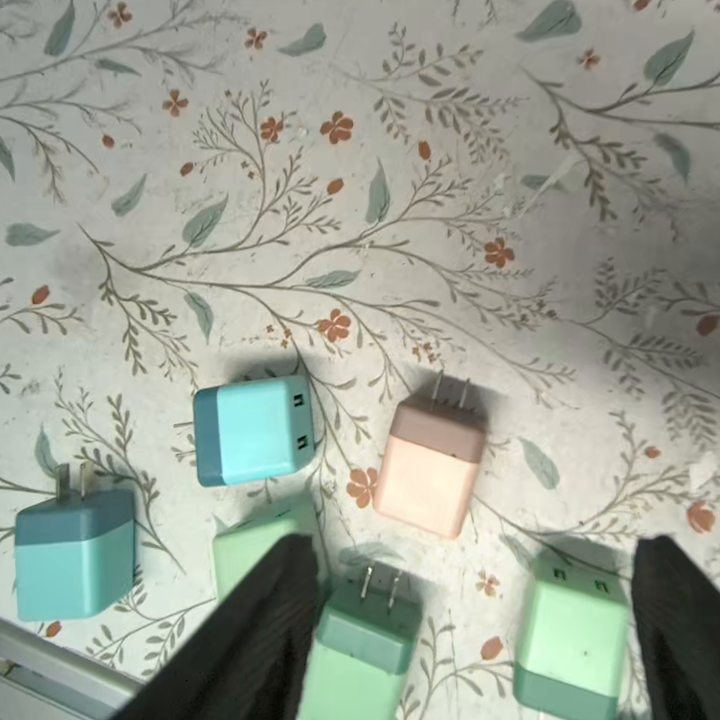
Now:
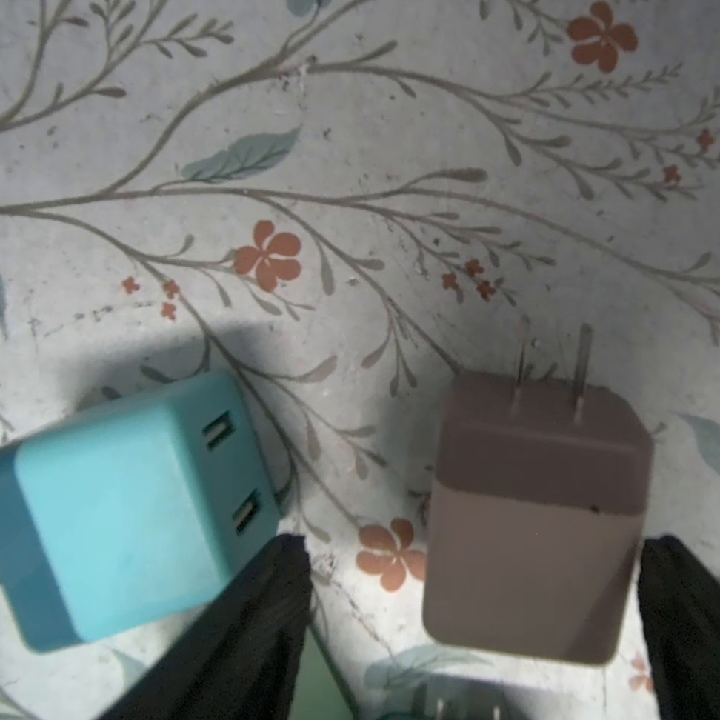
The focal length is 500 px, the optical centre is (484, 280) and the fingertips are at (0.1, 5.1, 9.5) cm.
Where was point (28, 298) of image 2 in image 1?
[222, 327]
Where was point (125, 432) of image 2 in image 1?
[264, 388]
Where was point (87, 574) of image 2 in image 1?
[234, 450]
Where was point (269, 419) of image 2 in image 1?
[318, 404]
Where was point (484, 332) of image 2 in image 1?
[427, 378]
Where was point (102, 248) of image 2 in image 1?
[261, 309]
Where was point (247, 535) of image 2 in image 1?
[301, 452]
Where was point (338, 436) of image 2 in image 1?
[350, 419]
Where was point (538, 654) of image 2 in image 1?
[422, 526]
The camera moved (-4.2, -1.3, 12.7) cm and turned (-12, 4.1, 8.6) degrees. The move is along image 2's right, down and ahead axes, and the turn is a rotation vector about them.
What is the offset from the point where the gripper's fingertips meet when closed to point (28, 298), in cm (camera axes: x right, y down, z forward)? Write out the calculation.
Match in image 1: (222, 327)
Lens distortion: small
Without the rotation = (222, 327) rotated by (12, -4.1, -8.6) degrees = (179, 265)
Parallax in x = 179 − 28 = 151 px
Pixels from centre = 179 − 484 = -305 px
Depth = (focal length × move right − pixels from centre × move ahead) ÷ parallax = (500 × (-4.2) − (-305) × 12.7) ÷ 151 = (-2100 − (-3873.5)) ÷ 151 = 1773.5 ÷ 151 = 11.7 cm
Right of the camera = (x − centre x) × depth ÷ focal length = (28 − 484) × 11.7 ÷ 500 = -10.7 cm
Down from the camera = (y − centre y) × depth ÷ focal length = (298 − 280) × 11.7 ÷ 500 = 0.4 cm
From the fingertips = (right, down, depth) − fingertips = (-10.7, 0.4, 11.7) − (0.1, 5.1, 9.5) = (-10.8, -4.7, 2.2) cm
Between the fingers? no
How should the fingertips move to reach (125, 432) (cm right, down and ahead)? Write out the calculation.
Match in image 1: (264, 388)
Lens distortion: small
Without the rotation = (264, 388) rotated by (12, -4.1, -8.6) degrees = (238, 318)
Parallax in y = 318 − 432 = -114 px
Pixels from centre = 318 − 280 = 38 px
Depth = (focal length × move down − pixels from centre × move ahead) ÷ parallax = (500 × (-1.3) − 38 × 12.7) ÷ (-114) = (-650 − 482.6) ÷ (-114) = -1132.6 ÷ (-114) = 9.9 cm
Right of the camera ≈ -7.1 cm
Down from the camera ≈ 2.8 cm
From the fingertips = (right, down, depth) − fingertips = (-7.1, 2.8, 9.9) − (0.1, 5.1, 9.5) = (-7.2, -2.3, 0.4) cm
Between the fingers? no
